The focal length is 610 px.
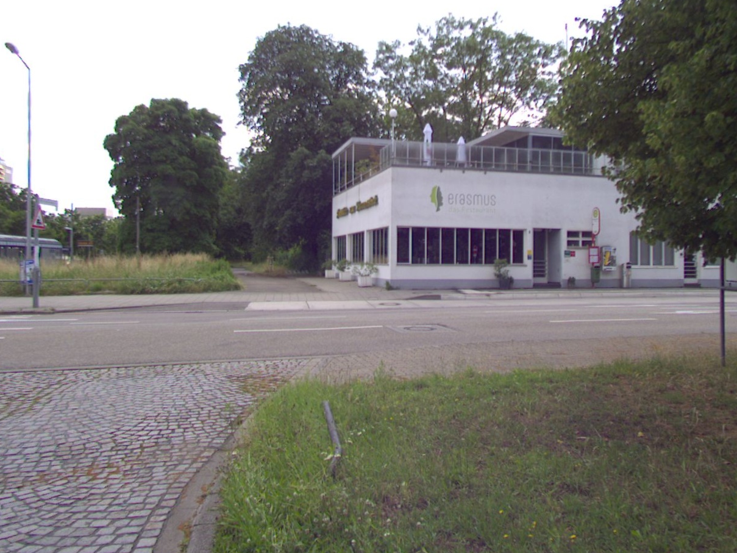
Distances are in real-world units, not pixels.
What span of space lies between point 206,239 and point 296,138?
3563cm

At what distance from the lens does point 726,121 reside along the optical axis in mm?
4531

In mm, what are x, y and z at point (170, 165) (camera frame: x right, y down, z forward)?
(-21348, -11667, 65918)

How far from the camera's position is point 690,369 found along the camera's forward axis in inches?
288

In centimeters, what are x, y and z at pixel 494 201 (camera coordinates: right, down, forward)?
(539, -312, 2570)

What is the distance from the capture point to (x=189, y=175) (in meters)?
67.2

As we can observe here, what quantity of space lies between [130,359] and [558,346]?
697 cm

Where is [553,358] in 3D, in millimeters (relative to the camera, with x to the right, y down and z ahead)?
(2775, 1195, 9101)

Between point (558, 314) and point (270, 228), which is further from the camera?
point (270, 228)

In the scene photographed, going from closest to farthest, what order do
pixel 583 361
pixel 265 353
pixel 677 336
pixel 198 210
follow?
pixel 583 361 → pixel 265 353 → pixel 677 336 → pixel 198 210

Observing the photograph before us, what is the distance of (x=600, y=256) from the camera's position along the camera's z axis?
26.8 meters

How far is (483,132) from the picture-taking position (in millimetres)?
49916

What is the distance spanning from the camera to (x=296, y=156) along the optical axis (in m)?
40.2

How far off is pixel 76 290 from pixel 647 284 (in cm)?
2445

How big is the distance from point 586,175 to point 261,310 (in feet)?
51.4

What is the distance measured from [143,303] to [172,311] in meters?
2.76

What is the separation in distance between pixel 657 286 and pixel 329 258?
1858 cm

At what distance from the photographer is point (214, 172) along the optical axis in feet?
230

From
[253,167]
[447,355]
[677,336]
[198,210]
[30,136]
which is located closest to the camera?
[447,355]

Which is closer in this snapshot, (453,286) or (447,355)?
(447,355)

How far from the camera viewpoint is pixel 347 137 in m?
38.8

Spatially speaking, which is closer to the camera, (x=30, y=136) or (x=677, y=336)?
(x=677, y=336)

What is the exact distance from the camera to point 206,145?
69.0 metres
